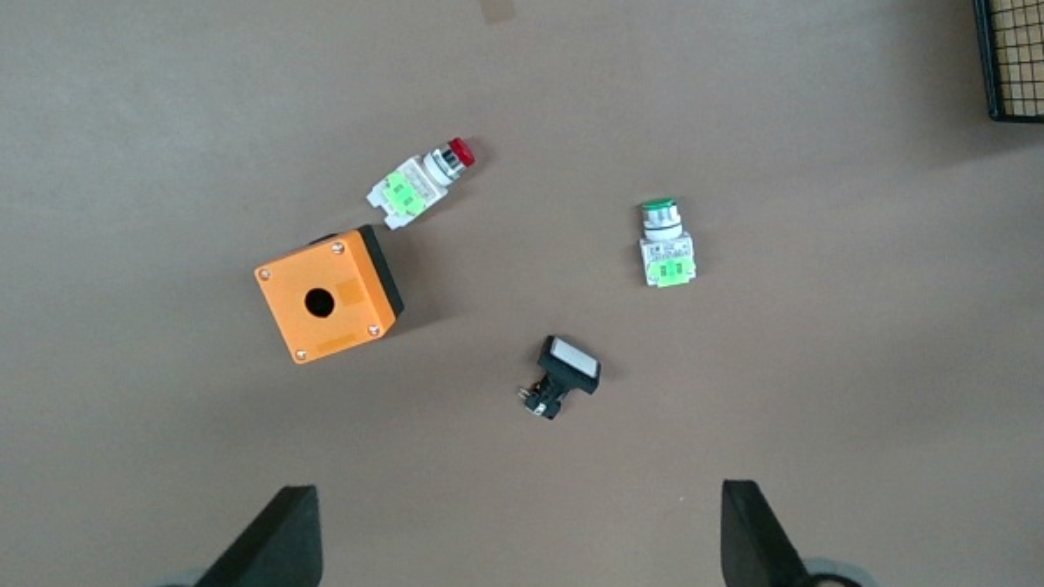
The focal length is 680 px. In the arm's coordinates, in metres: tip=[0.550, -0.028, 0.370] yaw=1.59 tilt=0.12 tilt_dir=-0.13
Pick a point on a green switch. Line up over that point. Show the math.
Green switch: pixel (667, 245)
Going straight down, the gripper lands at: (563, 221)
Offset right in the picture ≈ 0.078 m
Offset up in the picture ≈ -0.014 m
Picture right, in the arm's axes = (cos(yaw), sin(yaw)) = (cos(1.59), sin(1.59)) = (-0.019, 1.000)
Picture up, in the arm's axes = (-sin(yaw), cos(yaw)) = (-1.000, -0.019)
Move = offset right * picture right + offset up * picture up = 0.078 * (-0.019, 1.000) + (-0.014) * (-1.000, -0.019) = (0.013, 0.078) m
Goal = tip + move = (0.550, -0.028) + (0.013, 0.078) = (0.563, 0.050) m
Length of the move = sqrt(0.013^2 + 0.078^2) = 0.079 m
Lined up before the move (within 0.02 m)? 0.079 >= 0.02, so no
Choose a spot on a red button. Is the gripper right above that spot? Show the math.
Red button: pixel (420, 178)
Going straight down, the gripper lands at: (563, 221)
Offset right in the picture ≈ -0.103 m
Offset up in the picture ≈ 0.039 m
Picture right, in the arm's axes = (cos(yaw), sin(yaw)) = (cos(1.59), sin(1.59)) = (-0.019, 1.000)
Picture up, in the arm's axes = (-sin(yaw), cos(yaw)) = (-1.000, -0.019)
Move = offset right * picture right + offset up * picture up = -0.103 * (-0.019, 1.000) + 0.039 * (-1.000, -0.019) = (-0.037, -0.104) m
Goal = tip + move = (0.550, -0.028) + (-0.037, -0.104) = (0.513, -0.132) m
Length of the move = sqrt((-0.037)^2 + (-0.104)^2) = 0.110 m
Lined up (within 0.02 m)? 0.110 >= 0.02, so no
